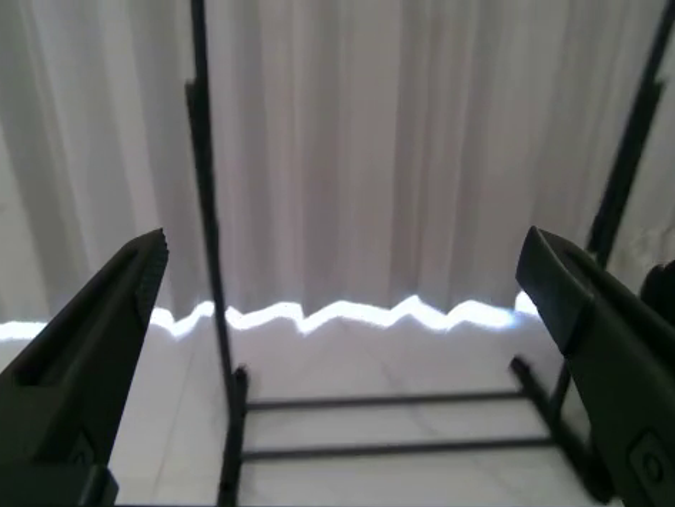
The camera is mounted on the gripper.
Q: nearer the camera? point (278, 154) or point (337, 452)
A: Point (337, 452).
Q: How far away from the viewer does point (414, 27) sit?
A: 106 centimeters.
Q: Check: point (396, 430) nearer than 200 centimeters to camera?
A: Yep.
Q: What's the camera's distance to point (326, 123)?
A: 112 centimeters.
